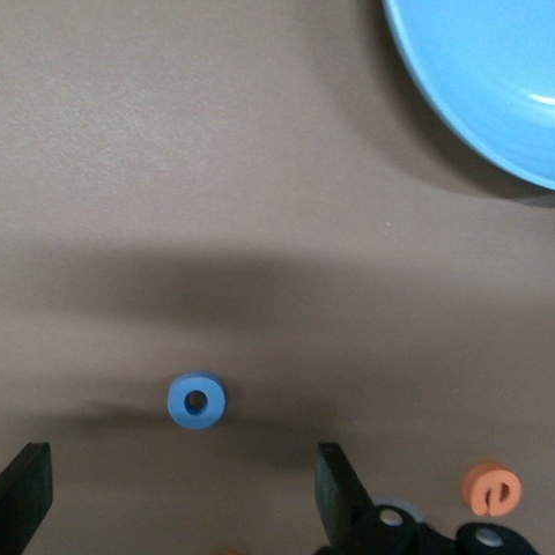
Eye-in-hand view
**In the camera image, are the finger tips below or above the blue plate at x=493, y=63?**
below

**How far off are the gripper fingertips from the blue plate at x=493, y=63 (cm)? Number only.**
19.8

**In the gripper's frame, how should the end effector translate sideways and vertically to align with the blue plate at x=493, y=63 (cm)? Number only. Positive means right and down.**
(12.5, -15.0)

